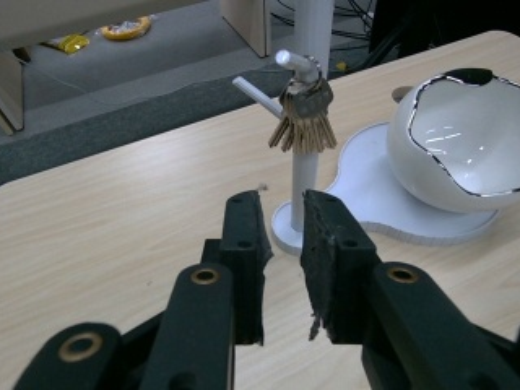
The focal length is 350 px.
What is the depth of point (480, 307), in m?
0.30
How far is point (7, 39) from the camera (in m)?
1.29
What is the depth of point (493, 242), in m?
0.34
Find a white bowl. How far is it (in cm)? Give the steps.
Pixel: (475, 135)
Opposite edges: (442, 208), (501, 78)
Apparent size = sqrt((501 - 442)^2 + (208 - 78)^2) = 143 px
Real size ≈ 13.4 cm
Depth = focal length * real size / apparent size = 350 * 13.4 / 143 = 32.8 cm
